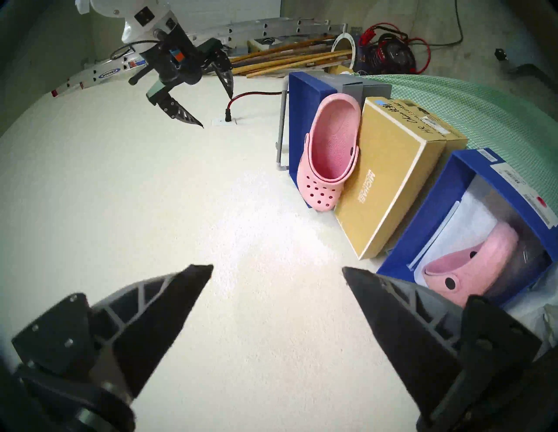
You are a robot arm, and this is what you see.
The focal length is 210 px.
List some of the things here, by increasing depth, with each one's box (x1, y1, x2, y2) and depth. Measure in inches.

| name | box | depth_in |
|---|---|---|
| tan shoe box | [384, 100, 468, 251] | 9.7 |
| tan shoe box | [334, 97, 446, 259] | 11.2 |
| pink clog | [297, 93, 361, 211] | 16.4 |

